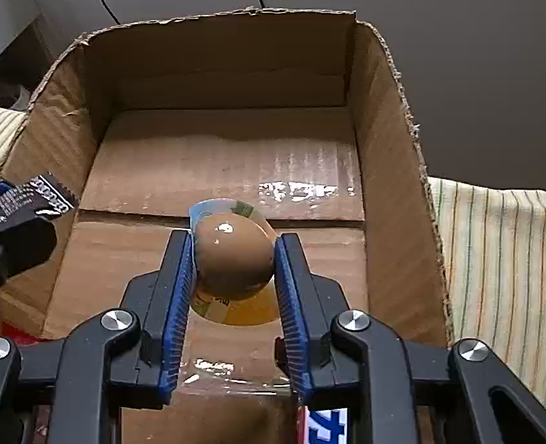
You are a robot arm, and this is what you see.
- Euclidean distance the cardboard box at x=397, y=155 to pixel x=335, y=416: 10.3 cm.
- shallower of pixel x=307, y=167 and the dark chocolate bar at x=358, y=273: Not visible.
